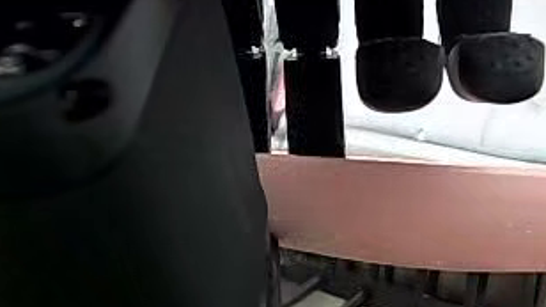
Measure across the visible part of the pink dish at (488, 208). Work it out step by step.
Physical size ~ 2.0 cm
Edge pixels: (485, 270), (490, 169)
Apparent size = sqrt((490 - 485)**2 + (270 - 169)**2) = 101 px
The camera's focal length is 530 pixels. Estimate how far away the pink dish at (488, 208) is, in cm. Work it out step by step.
Distance = focal length * physical size / apparent size = 530 * 2.0 / 101 = 10.5 cm
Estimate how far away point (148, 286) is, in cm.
6.1
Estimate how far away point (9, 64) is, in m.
0.05
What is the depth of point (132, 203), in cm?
5.6
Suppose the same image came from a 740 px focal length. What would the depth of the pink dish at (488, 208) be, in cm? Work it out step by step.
Distance = focal length * physical size / apparent size = 740 * 2.0 / 101 = 14.7 cm
